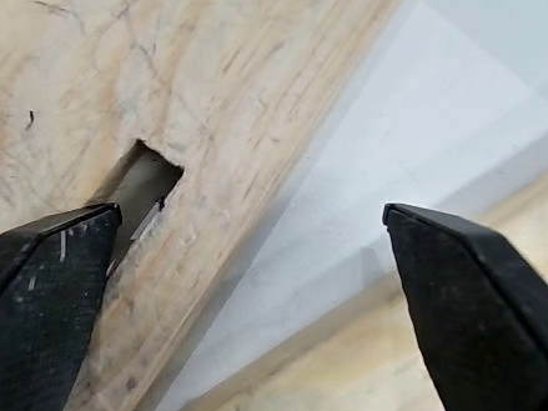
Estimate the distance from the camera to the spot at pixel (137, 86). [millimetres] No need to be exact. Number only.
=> 99
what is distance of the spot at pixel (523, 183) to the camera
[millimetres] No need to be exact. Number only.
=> 124
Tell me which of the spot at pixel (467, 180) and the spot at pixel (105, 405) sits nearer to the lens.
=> spot at pixel (105, 405)
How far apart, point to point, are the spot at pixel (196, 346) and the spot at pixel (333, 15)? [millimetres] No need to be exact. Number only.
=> 102
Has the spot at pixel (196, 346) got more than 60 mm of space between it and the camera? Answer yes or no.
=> yes
